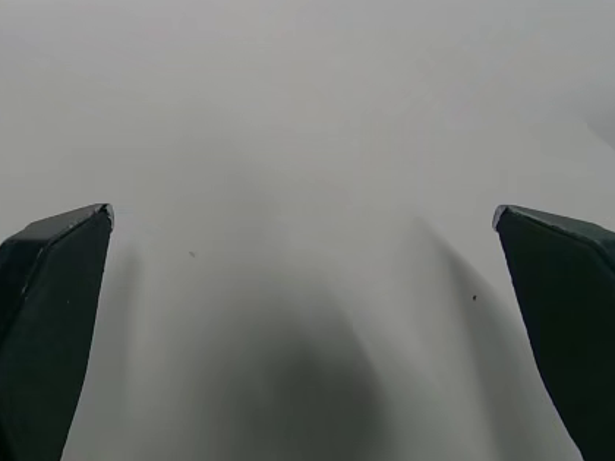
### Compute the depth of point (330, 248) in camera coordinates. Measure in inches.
5.6 inches

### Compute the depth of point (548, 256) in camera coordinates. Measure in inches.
3.6 inches

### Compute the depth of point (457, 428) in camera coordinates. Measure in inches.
4.6 inches

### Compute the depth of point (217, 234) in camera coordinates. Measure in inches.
5.6 inches

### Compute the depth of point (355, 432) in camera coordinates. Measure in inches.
4.6 inches

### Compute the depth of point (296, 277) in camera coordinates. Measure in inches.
5.4 inches

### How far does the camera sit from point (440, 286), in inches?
5.4 inches

